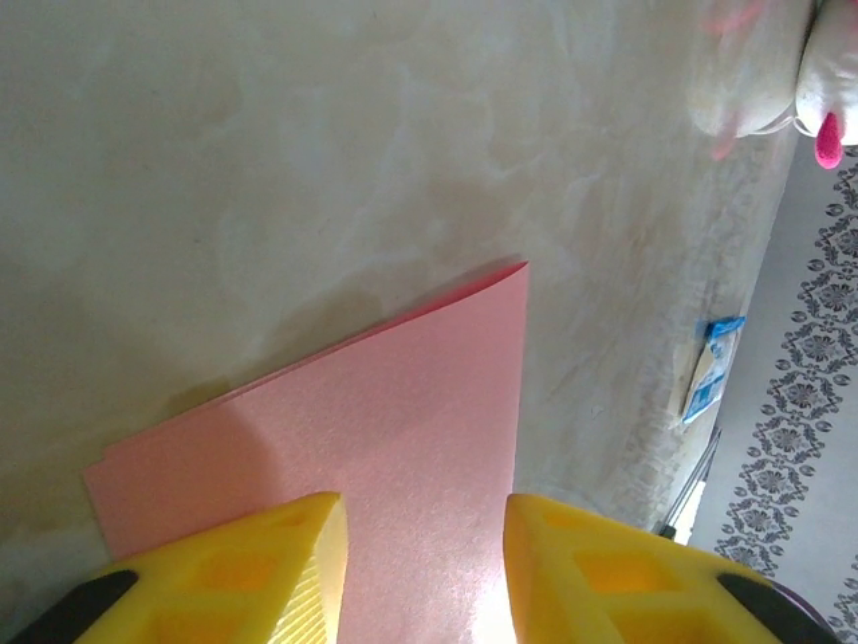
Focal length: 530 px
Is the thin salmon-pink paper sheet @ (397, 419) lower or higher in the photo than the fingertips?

higher

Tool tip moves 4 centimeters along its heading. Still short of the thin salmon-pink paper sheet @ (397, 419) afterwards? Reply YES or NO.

NO

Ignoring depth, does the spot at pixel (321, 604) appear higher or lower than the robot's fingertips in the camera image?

lower

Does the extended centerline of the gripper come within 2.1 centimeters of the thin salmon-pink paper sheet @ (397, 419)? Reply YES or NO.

YES

